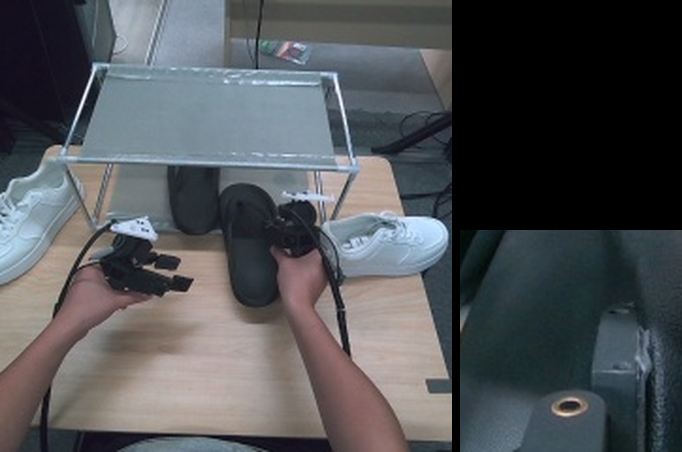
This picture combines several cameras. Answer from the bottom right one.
[request] If you measured straight from the point at <524, 257> to the black rubber flip-flop sandal located at <550, 283> with a ruler, what would you get? No need to be exact.
[reply] 2 cm.
[request] How far is it from the point at <524, 253> over to the point at <534, 361>?
1) 5 cm
2) 10 cm
[reply] 1
[request] depth of the black rubber flip-flop sandal located at <550, 283>
1) 17 cm
2) 25 cm
[reply] 1
